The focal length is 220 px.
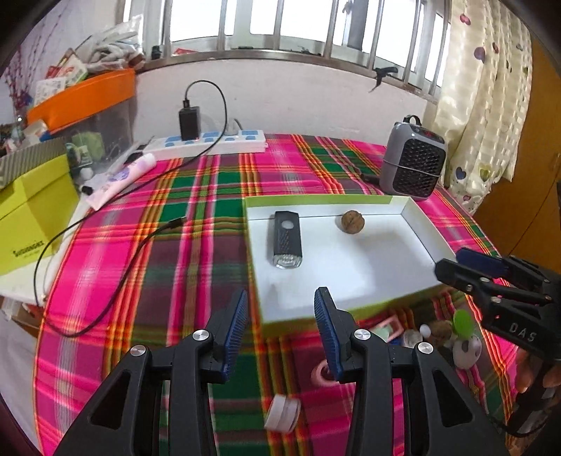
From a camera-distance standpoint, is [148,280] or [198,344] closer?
[198,344]

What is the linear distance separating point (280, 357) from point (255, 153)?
36.4 cm

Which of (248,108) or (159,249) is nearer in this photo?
(159,249)

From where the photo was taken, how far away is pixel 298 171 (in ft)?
1.19

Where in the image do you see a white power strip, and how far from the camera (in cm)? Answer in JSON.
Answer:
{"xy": [208, 141], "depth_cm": 37.4}

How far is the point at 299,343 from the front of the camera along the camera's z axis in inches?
6.42

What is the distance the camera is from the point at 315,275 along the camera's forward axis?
8.38 inches

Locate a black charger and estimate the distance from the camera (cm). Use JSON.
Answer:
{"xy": [189, 123], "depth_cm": 35.0}

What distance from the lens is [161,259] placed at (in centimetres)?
20.8

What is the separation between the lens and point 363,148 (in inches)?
19.61

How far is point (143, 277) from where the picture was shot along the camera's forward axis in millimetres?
189

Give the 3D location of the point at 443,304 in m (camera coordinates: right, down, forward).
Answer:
(0.192, 0.078, 0.193)

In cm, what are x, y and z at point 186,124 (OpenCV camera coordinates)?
(-18.2, -22.1, 34.9)

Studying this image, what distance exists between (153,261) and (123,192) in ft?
0.58

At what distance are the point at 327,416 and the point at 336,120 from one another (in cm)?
65.2

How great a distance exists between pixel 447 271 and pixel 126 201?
15.79 inches

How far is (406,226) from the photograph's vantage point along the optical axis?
0.28m

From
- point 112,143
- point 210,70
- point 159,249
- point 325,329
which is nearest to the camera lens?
point 325,329

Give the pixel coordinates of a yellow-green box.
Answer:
(32, 218)

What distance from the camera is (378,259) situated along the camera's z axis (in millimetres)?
235

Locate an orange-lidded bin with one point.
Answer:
(84, 98)
